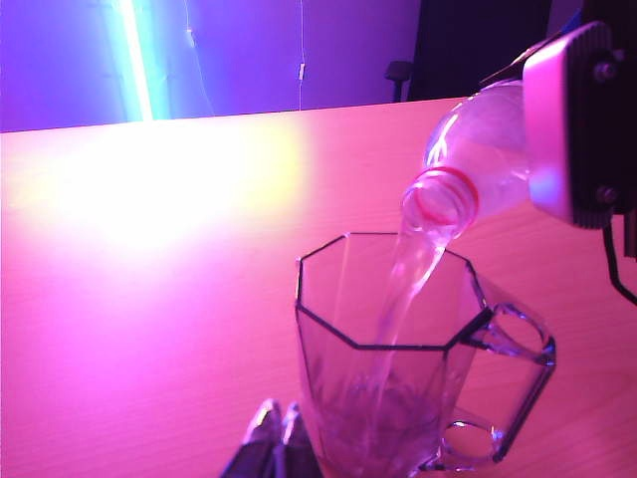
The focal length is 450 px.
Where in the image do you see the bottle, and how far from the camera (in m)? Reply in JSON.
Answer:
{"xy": [472, 149], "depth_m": 0.213}

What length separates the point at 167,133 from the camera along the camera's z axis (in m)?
0.617

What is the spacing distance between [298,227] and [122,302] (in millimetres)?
162

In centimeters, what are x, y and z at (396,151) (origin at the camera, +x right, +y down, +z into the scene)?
(8.9, -11.3, 57.8)

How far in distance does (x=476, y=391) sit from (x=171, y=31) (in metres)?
1.682

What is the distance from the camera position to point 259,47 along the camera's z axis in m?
1.704

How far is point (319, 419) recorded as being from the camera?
0.651 feet

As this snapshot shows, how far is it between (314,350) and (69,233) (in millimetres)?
324

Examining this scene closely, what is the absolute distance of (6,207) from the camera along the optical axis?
0.442 meters

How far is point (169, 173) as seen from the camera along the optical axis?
51.3cm

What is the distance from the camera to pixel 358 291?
0.230 m

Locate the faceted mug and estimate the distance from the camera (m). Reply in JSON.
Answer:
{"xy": [329, 330], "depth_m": 0.162}

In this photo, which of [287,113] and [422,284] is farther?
[287,113]

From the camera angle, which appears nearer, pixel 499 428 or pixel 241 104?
pixel 499 428

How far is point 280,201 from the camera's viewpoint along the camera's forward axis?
0.461 meters

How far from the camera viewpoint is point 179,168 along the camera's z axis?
1.718 feet

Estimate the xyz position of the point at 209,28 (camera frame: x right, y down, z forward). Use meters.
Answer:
(-0.420, -0.758, 1.624)

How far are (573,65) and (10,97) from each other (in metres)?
1.821
